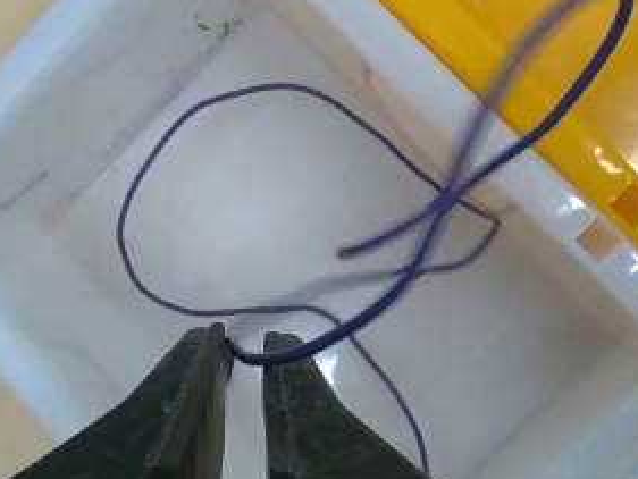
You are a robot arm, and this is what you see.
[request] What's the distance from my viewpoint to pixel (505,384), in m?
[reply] around 0.258 m
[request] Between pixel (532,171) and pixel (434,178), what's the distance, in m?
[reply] around 0.074 m
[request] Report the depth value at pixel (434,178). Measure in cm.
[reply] around 26.3 cm
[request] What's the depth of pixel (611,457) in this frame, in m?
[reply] around 0.221 m
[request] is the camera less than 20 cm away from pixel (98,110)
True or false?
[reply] false
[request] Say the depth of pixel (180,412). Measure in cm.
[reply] around 10.4 cm
